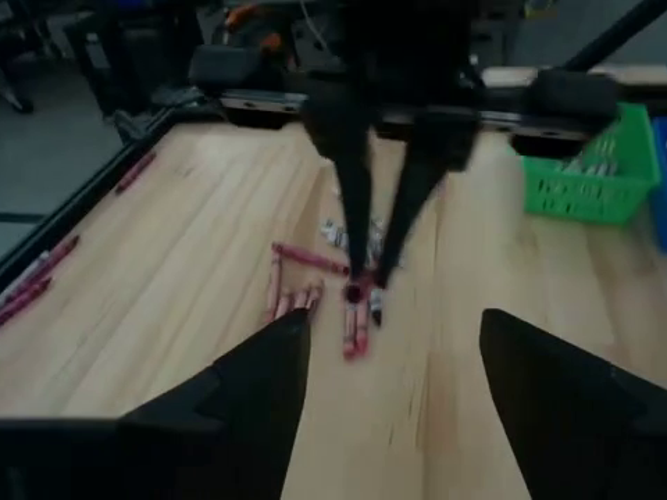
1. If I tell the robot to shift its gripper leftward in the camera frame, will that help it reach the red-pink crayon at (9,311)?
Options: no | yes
yes
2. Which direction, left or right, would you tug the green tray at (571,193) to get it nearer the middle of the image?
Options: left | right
left
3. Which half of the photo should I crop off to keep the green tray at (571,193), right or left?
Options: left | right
left
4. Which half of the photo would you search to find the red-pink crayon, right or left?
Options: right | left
left
